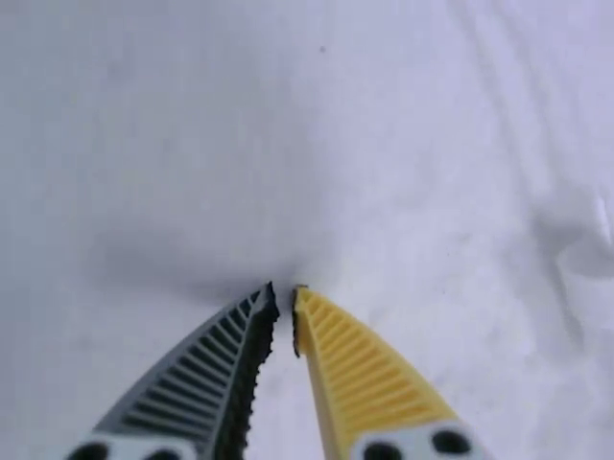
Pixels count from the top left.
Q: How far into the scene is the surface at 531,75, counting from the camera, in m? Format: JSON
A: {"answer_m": 0.125}
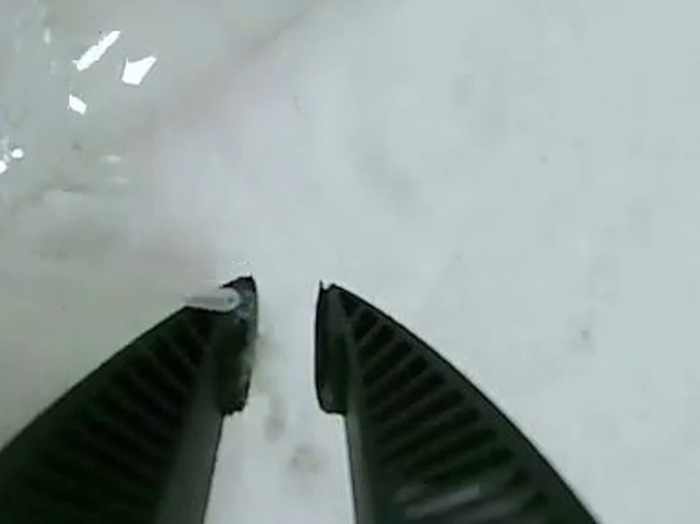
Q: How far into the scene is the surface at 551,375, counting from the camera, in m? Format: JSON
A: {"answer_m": 0.172}
